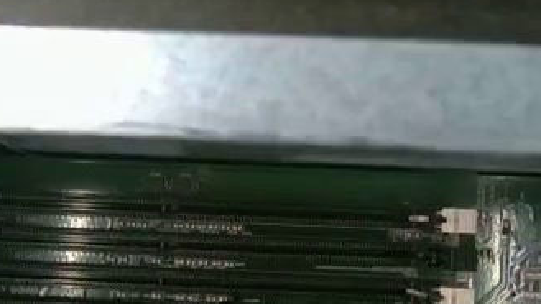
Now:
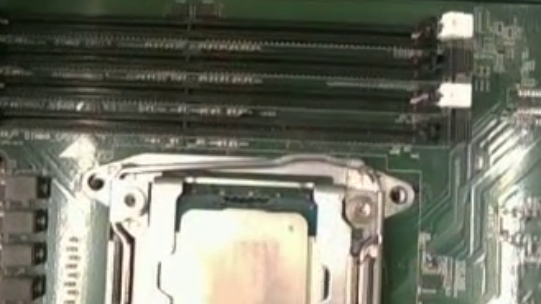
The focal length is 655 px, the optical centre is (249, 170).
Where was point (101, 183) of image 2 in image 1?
out of view
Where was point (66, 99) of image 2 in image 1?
[29, 284]
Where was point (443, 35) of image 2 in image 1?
[443, 228]
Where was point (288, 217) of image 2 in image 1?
out of view
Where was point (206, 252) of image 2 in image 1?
out of view
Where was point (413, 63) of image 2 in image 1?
[410, 249]
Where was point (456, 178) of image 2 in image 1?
out of view
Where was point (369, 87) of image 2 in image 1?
[361, 274]
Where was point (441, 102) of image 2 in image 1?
out of view
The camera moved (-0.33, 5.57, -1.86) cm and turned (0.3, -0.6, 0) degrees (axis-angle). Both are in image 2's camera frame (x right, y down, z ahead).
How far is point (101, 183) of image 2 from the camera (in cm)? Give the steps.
Same point in image 1: out of view, so can't triangulate
Depth by eye ≈ 20.5 cm
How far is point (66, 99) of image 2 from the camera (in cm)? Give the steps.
Same point in image 1: (29, 284)
Lens distortion: small
Without the rotation = (29, 284) rotated by (-0.3, 0.6, 0) degrees = (36, 287)
Shift in y = 287 - 99 = 188 px
Pixels from centre = 287 - 170 = 117 px
Depth = (focal length · move down - pixels from centre · move ahead) / shift = (655 · 5.57 - 117 · (-1.86)) / 188 = (3648.35 - (-217.62)) / 188 = 3865.97 / 188 = 20.6 cm
